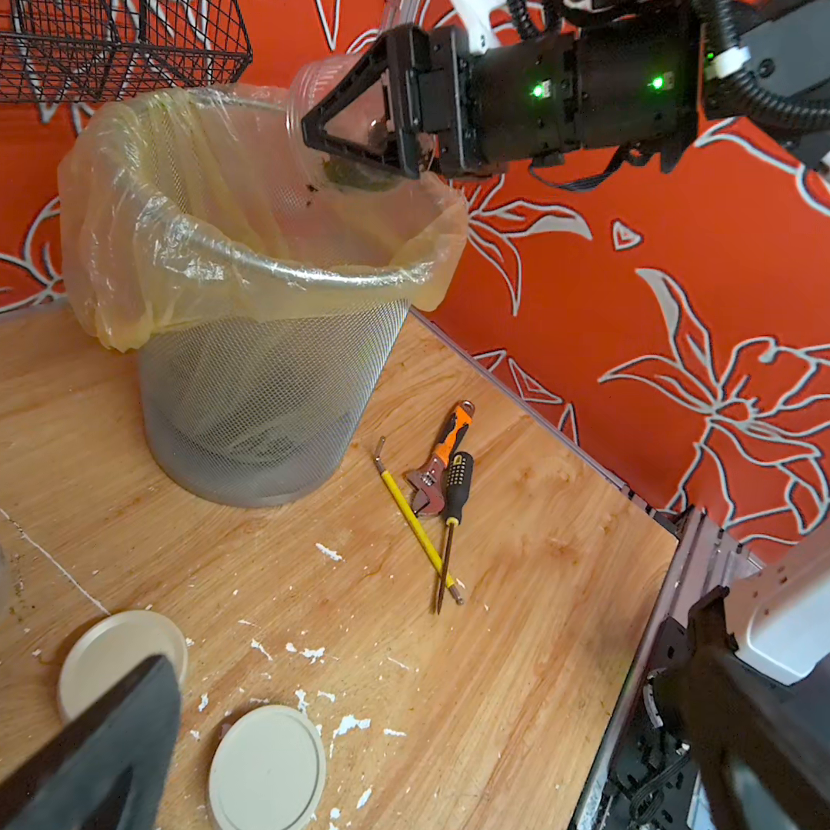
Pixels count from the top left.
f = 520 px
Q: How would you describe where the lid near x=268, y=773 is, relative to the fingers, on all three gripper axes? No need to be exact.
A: 11 centimeters to the left, 31 centimeters down, 15 centimeters forward.
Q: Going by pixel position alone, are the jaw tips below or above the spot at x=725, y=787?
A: Above.
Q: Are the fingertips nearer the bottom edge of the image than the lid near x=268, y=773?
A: No.
